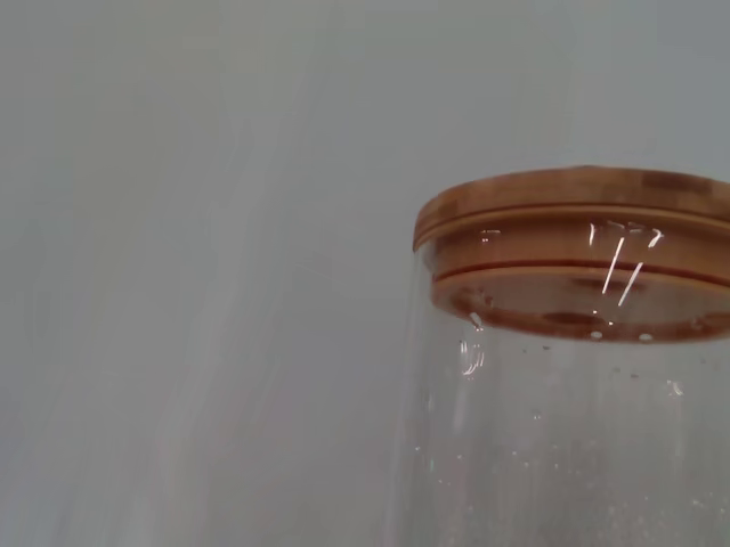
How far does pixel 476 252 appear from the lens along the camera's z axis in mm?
264

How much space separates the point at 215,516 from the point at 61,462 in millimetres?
97

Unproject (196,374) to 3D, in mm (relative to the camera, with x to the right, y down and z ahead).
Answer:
(-106, 60, 418)

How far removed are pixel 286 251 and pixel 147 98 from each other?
13.4 cm

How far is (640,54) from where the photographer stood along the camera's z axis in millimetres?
444

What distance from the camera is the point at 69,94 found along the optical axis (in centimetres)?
44.5

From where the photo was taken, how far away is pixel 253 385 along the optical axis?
0.416m

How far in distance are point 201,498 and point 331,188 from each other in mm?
201

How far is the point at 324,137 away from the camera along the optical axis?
439 millimetres

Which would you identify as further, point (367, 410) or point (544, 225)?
point (367, 410)

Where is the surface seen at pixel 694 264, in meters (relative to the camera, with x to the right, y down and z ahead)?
(0.110, -0.004, 0.239)

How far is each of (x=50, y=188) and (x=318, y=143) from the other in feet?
0.557

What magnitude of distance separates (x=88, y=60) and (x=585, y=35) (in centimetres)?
32.2

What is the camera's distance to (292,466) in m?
0.407

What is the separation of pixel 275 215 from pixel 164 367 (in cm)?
11.4

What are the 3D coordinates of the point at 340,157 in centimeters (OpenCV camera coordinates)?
(-2.0, -7.5, 43.7)

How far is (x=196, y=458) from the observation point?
1.346ft

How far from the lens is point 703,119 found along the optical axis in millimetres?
422

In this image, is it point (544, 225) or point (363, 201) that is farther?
point (363, 201)

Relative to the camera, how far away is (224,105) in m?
0.443

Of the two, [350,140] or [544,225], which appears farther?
[350,140]
